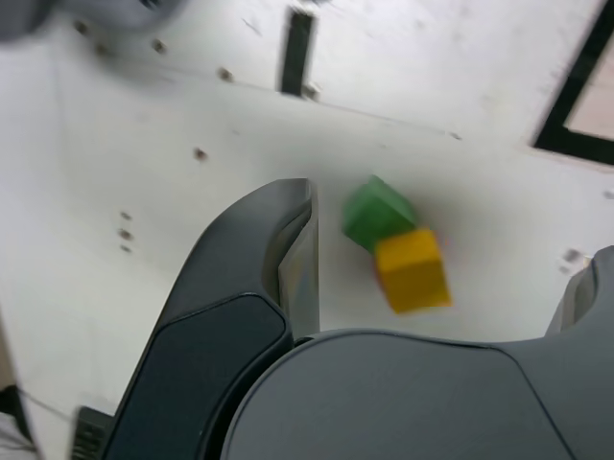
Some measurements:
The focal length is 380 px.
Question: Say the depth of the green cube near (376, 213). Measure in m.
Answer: 0.268

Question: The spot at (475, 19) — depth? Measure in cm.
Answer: 23.6

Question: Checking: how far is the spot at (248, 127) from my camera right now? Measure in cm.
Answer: 28.5

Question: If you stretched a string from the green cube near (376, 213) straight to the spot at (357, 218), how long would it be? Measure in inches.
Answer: 0.6

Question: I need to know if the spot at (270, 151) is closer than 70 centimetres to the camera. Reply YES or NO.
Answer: YES.

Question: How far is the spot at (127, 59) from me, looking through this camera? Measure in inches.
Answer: 10.7

